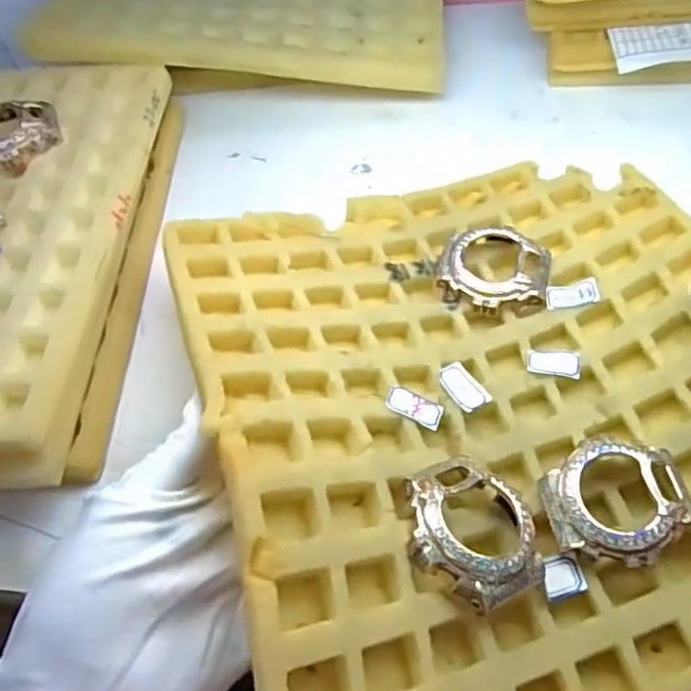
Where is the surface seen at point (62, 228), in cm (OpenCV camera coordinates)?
(-14.5, -6.1, 35.9)

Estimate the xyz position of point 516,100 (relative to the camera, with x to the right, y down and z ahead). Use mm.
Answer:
(113, -162, 431)

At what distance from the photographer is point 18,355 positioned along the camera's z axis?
1.044 ft

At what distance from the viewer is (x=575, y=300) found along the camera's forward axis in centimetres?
32.2

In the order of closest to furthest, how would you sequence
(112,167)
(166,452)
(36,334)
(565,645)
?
(565,645), (166,452), (36,334), (112,167)

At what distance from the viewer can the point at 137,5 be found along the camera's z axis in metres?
0.44

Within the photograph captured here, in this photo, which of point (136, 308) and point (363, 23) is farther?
point (363, 23)

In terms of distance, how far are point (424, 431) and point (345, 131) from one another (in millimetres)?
230

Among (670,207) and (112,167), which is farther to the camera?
(112,167)

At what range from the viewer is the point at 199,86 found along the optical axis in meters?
0.44

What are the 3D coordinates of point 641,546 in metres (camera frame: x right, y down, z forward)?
(0.108, 0.073, 0.249)

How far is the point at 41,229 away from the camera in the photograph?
1.179ft

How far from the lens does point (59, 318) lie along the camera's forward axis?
1.056ft

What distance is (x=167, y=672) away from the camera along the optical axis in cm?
24.4

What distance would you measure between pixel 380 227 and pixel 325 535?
182 mm

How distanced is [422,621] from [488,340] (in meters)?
0.13

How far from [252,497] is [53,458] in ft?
0.39

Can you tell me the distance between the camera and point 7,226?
354 mm

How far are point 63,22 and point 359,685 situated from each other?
1.347 feet

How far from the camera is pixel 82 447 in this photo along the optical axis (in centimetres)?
32.8

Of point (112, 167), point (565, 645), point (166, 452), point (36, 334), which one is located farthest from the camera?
point (112, 167)

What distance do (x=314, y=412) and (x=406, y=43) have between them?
0.28m

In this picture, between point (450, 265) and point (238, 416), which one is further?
point (450, 265)
